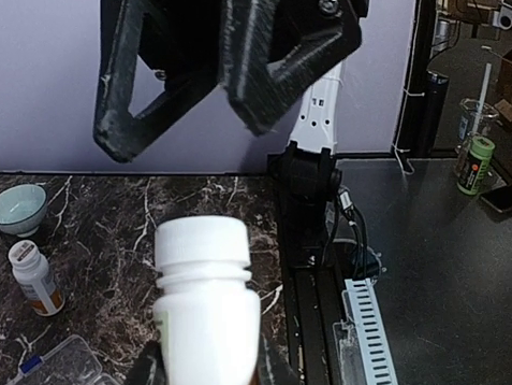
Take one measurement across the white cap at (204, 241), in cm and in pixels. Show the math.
Real size ≈ 2.4 cm
Opposite edges: (155, 244), (248, 240)
Size in the image = √((248 − 155)² + (244 − 240)²) = 93 px
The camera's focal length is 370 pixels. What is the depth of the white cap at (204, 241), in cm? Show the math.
Distance = focal length × real size / size in the image = 370 × 2.4 / 93 = 9.5 cm
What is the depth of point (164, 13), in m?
0.16
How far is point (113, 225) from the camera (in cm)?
60.7
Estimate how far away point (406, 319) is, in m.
0.40
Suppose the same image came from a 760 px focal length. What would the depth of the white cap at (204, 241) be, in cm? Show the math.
Distance = focal length × real size / size in the image = 760 × 2.4 / 93 = 19.6 cm
